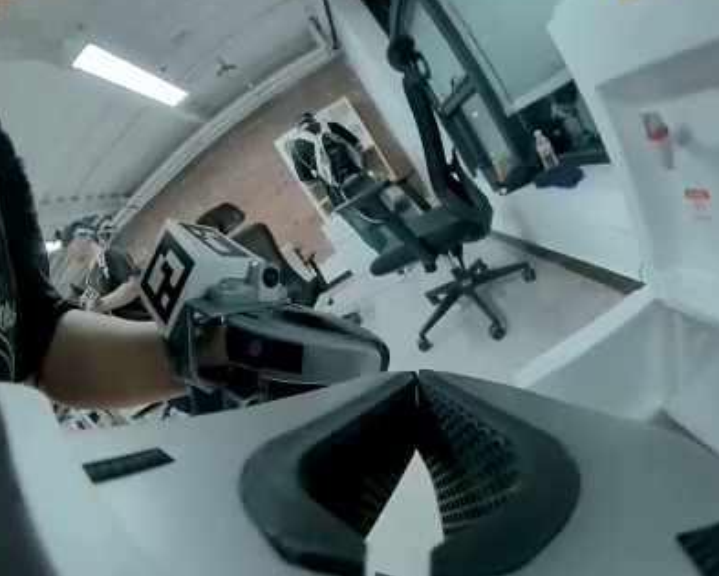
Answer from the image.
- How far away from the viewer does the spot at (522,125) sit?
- 123.0 centimeters
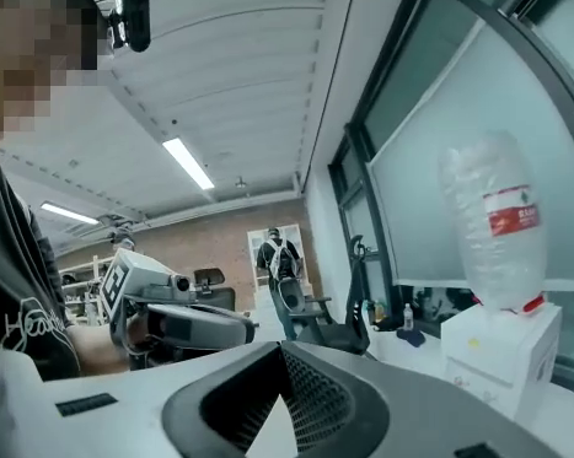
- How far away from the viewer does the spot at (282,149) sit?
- 286.0 centimeters
